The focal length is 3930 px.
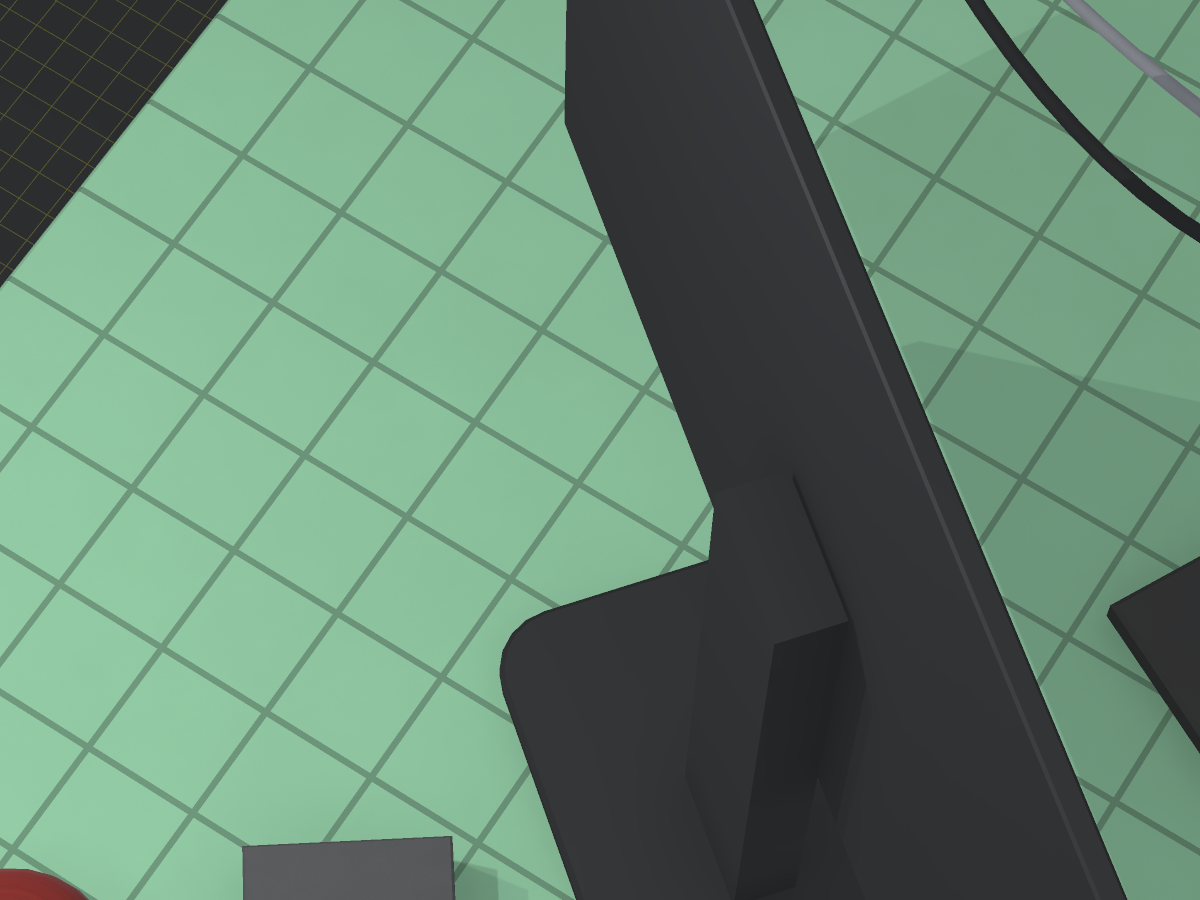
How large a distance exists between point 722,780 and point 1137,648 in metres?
0.202

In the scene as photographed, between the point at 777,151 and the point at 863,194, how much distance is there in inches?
18.86

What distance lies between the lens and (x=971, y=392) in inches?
62.30

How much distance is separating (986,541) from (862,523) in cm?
38.1

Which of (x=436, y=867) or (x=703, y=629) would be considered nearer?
(x=703, y=629)

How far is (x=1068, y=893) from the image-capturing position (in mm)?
1067

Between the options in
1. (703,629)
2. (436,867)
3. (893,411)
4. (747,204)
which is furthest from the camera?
(436,867)

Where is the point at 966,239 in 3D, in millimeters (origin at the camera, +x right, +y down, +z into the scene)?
(150, -86, 1611)

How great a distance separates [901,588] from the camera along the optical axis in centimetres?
115.7

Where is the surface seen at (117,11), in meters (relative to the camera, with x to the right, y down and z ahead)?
(-0.305, -0.277, 2.480)

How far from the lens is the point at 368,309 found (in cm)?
159.3

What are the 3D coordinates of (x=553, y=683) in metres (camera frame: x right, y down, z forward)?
(-0.018, 0.090, 1.517)

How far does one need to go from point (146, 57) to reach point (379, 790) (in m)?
1.049

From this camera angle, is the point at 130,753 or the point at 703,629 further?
the point at 130,753

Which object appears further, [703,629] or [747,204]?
[703,629]

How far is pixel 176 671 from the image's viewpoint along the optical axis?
1527mm

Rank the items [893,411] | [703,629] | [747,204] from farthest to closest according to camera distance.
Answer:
[703,629] → [747,204] → [893,411]

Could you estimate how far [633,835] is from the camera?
1.492 meters

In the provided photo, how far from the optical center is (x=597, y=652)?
152.3cm

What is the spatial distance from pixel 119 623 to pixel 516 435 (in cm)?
17.5

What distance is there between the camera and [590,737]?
1.508m

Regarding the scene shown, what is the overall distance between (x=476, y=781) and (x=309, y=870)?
82 mm

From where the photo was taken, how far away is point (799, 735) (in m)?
1.325
